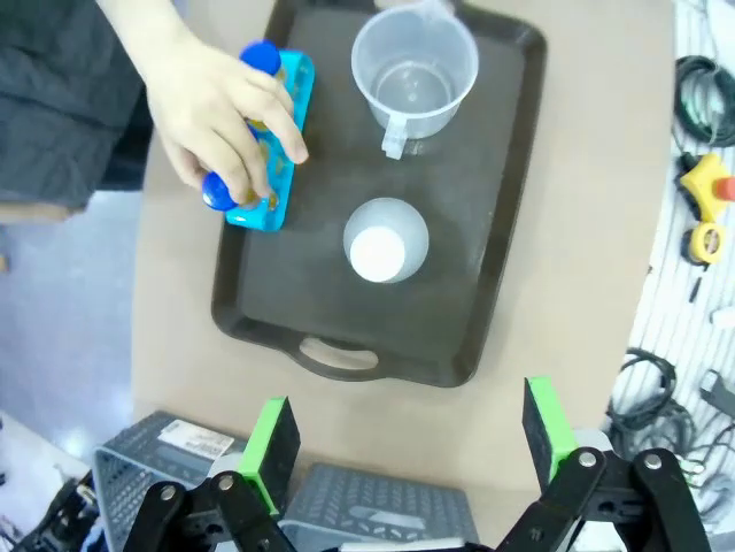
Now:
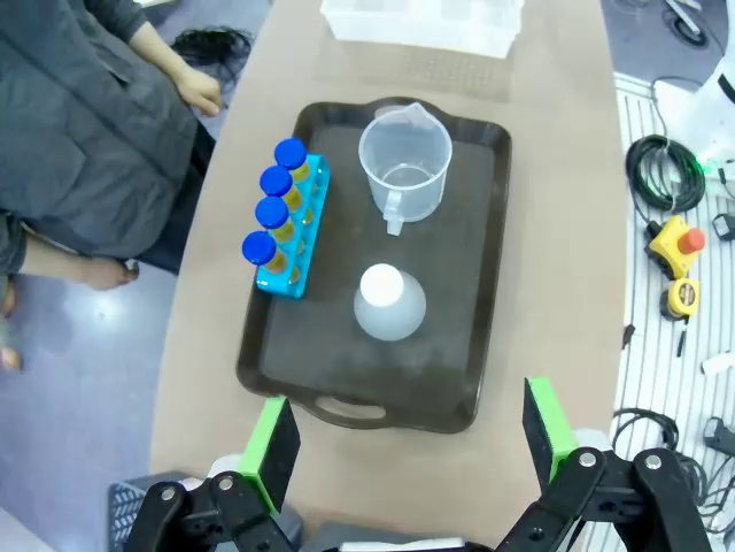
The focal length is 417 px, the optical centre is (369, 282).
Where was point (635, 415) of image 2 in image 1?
[637, 357]
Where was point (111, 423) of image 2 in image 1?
[100, 312]
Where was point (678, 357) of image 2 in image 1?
[689, 302]
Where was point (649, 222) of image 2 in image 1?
[683, 152]
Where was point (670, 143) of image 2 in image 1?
[718, 69]
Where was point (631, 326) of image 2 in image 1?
[649, 267]
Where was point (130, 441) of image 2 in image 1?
[119, 328]
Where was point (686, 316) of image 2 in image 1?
[705, 264]
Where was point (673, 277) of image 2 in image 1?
[700, 218]
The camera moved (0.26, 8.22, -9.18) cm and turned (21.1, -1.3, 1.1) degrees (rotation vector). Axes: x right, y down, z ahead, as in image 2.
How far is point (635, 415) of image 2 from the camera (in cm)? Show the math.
In image 1: (637, 357)
Lens distortion: too large to triangulate
Depth ≈ 55.8 cm
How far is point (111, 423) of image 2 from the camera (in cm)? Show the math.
In image 1: (100, 312)
Lens distortion: too large to triangulate
Depth ≈ 144.5 cm
